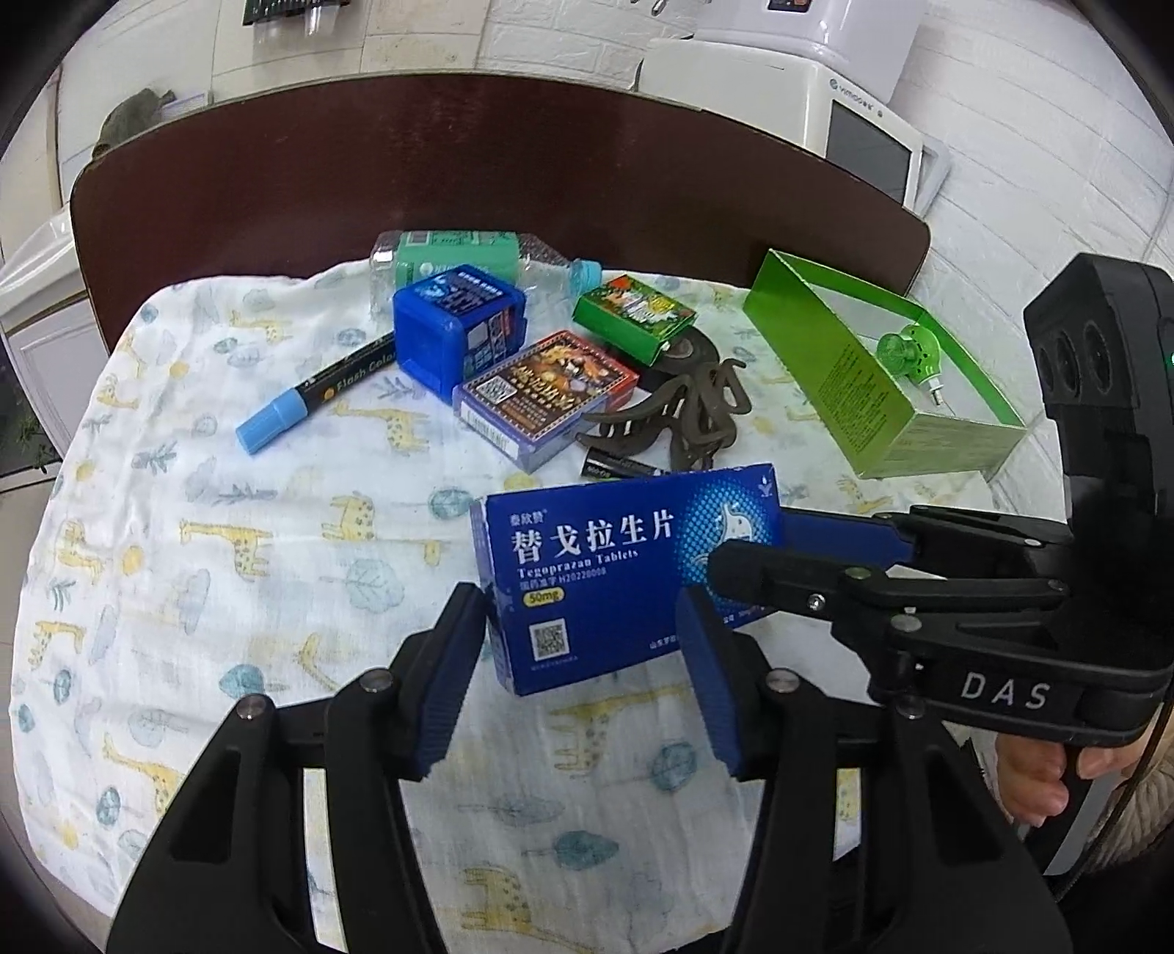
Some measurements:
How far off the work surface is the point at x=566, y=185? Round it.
About 0.09 metres
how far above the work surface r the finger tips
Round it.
About 0.04 metres
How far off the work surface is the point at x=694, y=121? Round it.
About 0.15 metres
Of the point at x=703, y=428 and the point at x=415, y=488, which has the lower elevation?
The point at x=415, y=488
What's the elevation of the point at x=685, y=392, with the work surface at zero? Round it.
About 0.03 metres
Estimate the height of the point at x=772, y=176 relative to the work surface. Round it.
About 0.13 metres
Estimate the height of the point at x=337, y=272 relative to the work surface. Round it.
About 0.03 metres
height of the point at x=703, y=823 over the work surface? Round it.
About 0.00 metres
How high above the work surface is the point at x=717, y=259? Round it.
About 0.04 metres
